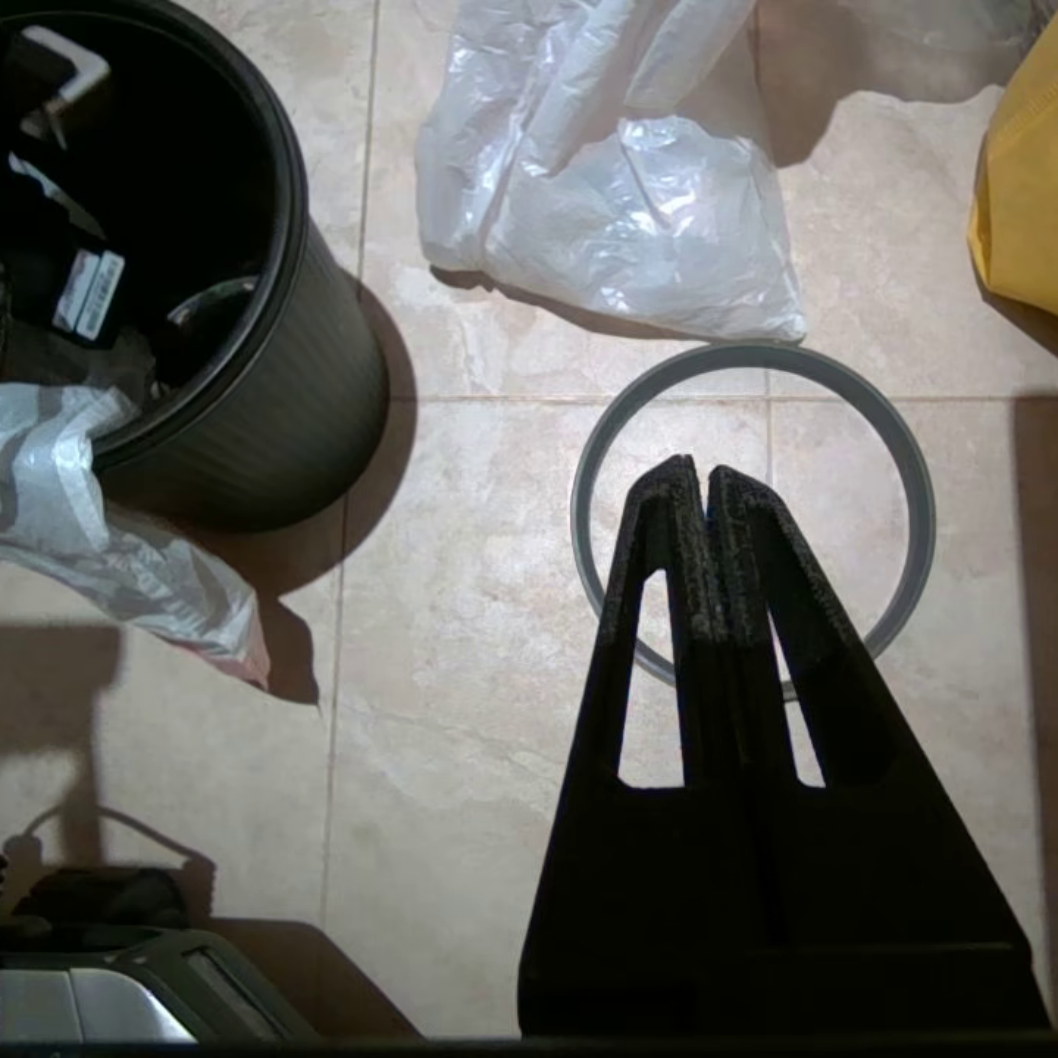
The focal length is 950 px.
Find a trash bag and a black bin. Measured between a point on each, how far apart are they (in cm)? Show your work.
Trash bag: pixel (597, 174), depth ≈ 60.9 cm
Black bin: pixel (250, 445), depth ≈ 49.1 cm
Gap in the image plane ≈ 25.8 cm
Depth gap = 60.9 − 49.1 = 11.8 cm
Total distance = √(gap in the image plane² + depth gap²) = √(25.8² + 11.8²) = 28.4 cm
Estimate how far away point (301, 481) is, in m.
0.593
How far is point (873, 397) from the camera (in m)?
0.677
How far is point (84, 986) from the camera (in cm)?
38.4
